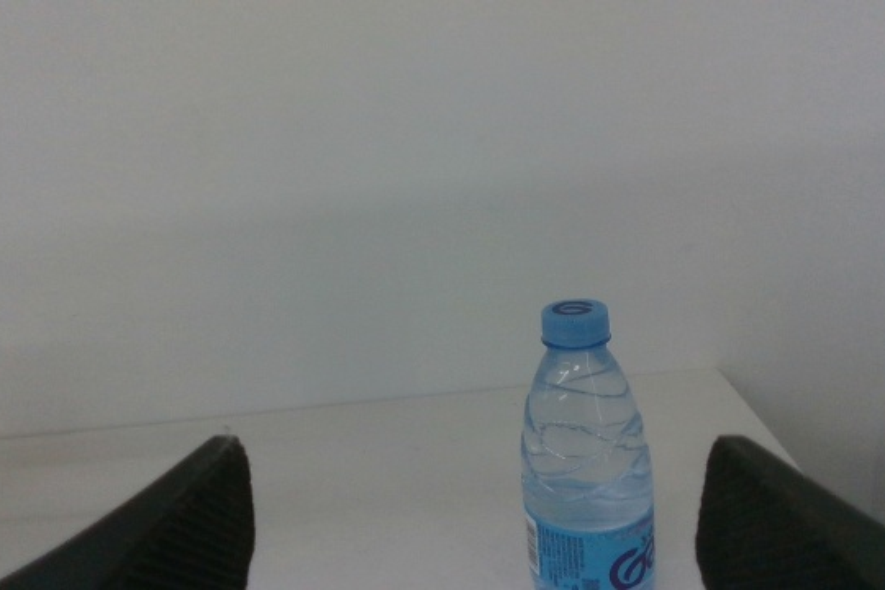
- left or right from the gripper to the bottle at pixel (585, 449): right
- end effector approach offset of the bottle at pixel (585, 449): 0.205 m
